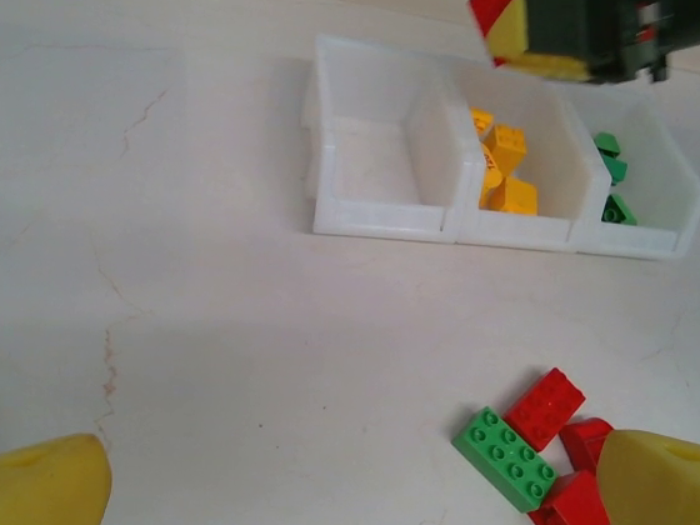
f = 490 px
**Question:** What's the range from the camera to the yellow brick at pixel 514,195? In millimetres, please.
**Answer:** It's 445 mm away.

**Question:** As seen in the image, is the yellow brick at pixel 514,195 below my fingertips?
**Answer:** No.

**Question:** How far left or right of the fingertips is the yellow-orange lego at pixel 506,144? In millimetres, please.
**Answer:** Should be 152 mm right.

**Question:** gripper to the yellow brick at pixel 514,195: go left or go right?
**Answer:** Right!

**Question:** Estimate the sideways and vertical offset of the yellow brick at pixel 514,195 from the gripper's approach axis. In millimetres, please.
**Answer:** It's 150 mm right and 55 mm down in the gripper's frame.

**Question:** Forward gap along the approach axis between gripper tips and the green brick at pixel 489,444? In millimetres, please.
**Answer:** 176 mm ahead.

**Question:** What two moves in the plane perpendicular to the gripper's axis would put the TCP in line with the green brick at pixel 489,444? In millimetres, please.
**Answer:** The sideways and vertical offset from the gripper's axis to the green brick at pixel 489,444 is 93 mm right and 170 mm down.

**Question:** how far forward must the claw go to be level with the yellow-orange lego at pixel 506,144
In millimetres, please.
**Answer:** 413 mm along the approach axis.

